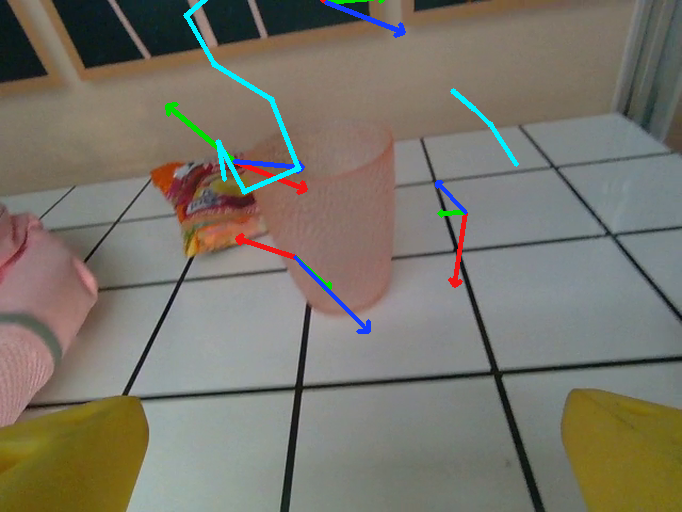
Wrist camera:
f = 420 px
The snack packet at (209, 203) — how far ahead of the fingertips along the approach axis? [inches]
9.6 inches

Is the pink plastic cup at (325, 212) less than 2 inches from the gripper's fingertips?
no

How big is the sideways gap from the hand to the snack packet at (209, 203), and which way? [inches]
left 4.1 inches

